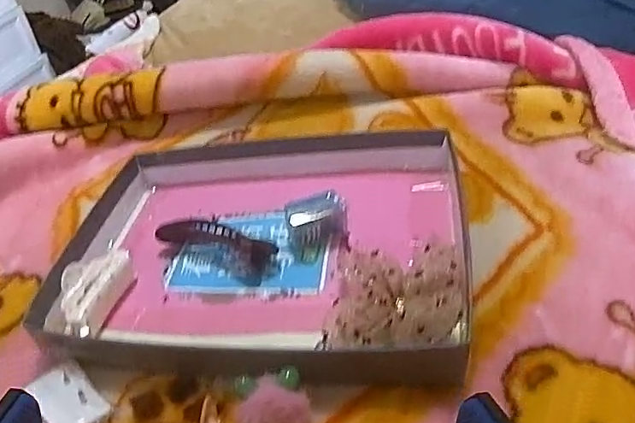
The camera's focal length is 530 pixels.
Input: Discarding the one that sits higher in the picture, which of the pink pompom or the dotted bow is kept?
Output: The pink pompom
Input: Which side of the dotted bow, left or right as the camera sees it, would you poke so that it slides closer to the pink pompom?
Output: Right
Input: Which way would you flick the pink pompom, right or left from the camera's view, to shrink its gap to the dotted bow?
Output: Right
